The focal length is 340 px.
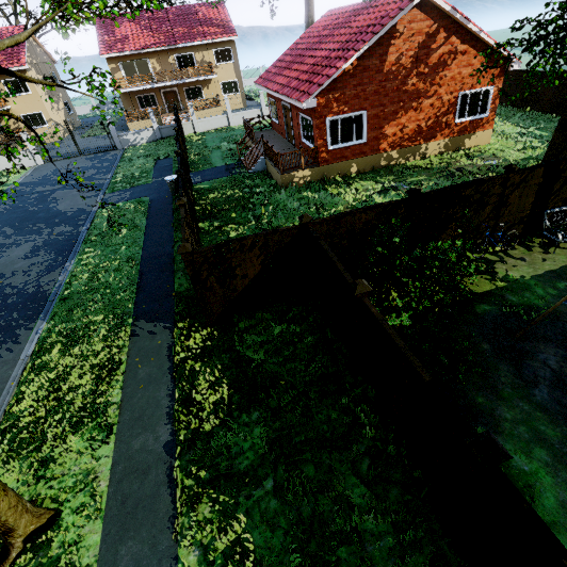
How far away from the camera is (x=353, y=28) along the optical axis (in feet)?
52.4

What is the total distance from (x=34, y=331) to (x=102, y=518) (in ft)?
23.2

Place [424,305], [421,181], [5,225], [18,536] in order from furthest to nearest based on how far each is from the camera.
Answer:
[5,225], [421,181], [424,305], [18,536]

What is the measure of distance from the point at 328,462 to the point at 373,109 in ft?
50.1

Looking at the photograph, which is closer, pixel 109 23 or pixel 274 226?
pixel 274 226

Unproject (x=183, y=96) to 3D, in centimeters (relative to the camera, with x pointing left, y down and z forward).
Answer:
(1080, -2050, 3779)

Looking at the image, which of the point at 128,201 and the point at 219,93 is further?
the point at 219,93

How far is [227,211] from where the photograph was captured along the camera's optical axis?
1546cm

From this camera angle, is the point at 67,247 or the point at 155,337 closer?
the point at 155,337

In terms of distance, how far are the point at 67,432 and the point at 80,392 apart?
1078 mm

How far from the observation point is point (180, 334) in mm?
9479

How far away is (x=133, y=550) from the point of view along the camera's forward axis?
5.59 metres

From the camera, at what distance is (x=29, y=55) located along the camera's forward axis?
35041 millimetres

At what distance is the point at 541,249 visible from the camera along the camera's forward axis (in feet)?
32.8

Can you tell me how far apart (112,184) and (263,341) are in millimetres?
18547

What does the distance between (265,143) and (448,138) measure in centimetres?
961

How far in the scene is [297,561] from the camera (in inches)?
194

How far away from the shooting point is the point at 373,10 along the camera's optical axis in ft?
51.7

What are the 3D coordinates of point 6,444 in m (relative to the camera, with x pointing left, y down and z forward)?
(5.90, 3.45, 7.63)

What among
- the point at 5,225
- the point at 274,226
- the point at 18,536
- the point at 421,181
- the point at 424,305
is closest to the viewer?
the point at 18,536

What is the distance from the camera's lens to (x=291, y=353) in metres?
8.03

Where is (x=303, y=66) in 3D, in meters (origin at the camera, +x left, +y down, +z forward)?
(-1.05, -11.11, 17.35)

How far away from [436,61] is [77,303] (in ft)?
58.9
